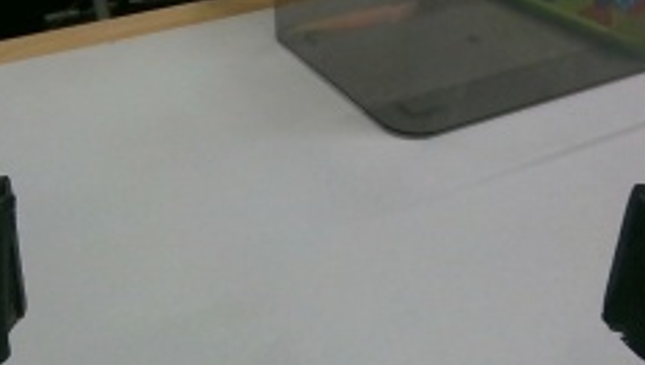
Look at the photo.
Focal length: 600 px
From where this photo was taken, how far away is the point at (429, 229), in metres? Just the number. 0.258
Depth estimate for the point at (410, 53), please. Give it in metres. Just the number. 0.285
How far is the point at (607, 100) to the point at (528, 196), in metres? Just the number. 0.109
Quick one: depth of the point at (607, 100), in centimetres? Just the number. 34.8
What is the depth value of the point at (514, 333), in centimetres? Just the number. 21.6
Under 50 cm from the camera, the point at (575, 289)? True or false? true
